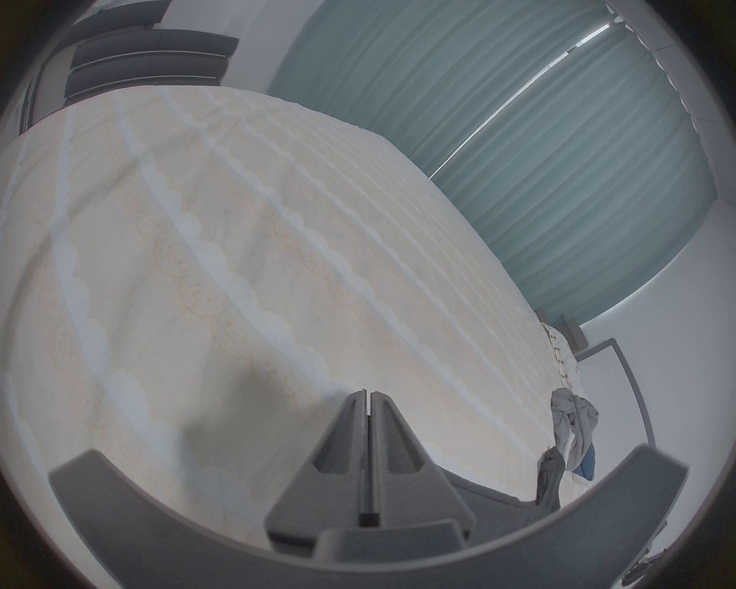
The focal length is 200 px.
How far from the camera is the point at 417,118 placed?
39.32 inches

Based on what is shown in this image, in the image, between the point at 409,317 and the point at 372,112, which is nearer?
the point at 409,317

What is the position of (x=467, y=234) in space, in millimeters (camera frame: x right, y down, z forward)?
(356, -212, 641)

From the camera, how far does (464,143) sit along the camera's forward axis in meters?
0.981

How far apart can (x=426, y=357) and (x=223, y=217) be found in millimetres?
196

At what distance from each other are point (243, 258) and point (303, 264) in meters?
0.042

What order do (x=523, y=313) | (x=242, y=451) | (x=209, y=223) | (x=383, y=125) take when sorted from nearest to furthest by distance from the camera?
(x=242, y=451)
(x=209, y=223)
(x=523, y=313)
(x=383, y=125)

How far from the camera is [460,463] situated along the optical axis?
13.0cm

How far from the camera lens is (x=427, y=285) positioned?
23.8cm

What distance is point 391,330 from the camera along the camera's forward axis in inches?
6.33

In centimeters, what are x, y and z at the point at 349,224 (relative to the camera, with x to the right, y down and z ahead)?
(-1.8, -7.3, 20.2)

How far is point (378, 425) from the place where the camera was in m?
0.068

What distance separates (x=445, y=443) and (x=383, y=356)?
0.093m

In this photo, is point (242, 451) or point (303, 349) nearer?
point (242, 451)

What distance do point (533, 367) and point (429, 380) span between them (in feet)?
1.589

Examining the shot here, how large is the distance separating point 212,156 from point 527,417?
56.2cm

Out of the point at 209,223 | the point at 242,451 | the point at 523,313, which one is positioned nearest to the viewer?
the point at 242,451

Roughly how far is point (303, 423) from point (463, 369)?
17.8cm

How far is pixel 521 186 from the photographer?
968mm

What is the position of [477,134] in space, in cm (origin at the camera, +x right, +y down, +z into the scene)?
(68.8, -99.6, 91.6)

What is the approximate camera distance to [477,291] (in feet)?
1.180

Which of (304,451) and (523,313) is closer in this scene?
(304,451)

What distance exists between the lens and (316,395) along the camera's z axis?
0.331 ft
